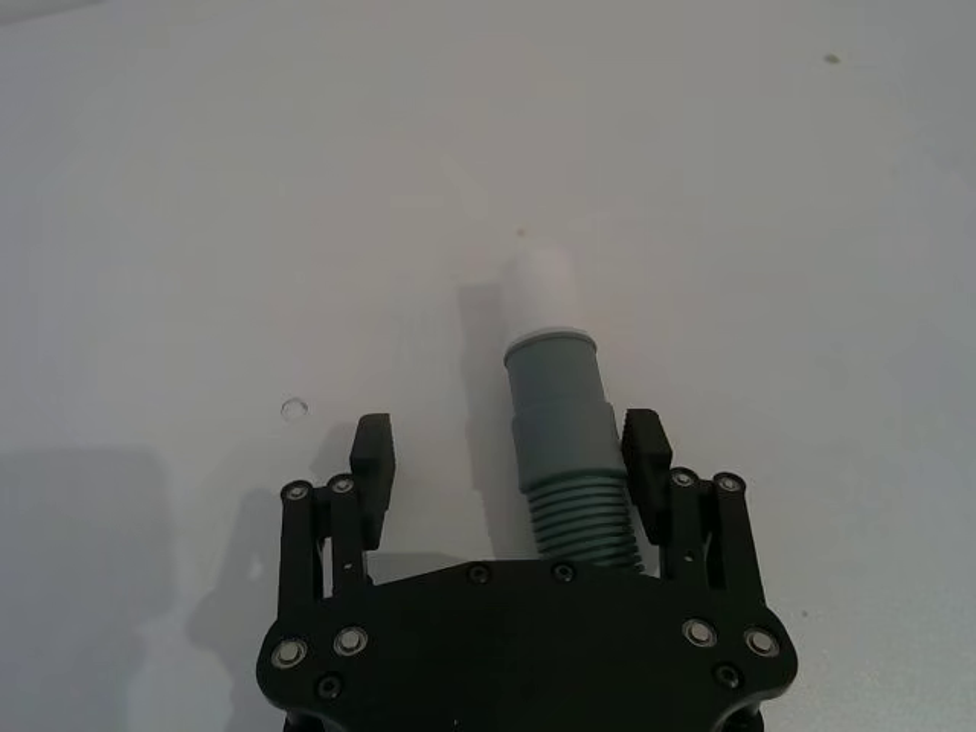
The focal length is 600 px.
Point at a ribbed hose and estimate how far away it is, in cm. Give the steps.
Position in the image: (581, 514)
Endpoints: (535, 539), (629, 519)
Size in the image = √((629 − 535)² + (539 − 519)²) = 96 px
Real size ≈ 2.4 cm
Depth = focal length × real size / size in the image = 600 × 2.4 / 96 = 15.0 cm
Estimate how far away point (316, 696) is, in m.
0.099
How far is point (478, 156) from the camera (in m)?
0.218
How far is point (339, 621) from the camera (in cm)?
11.0
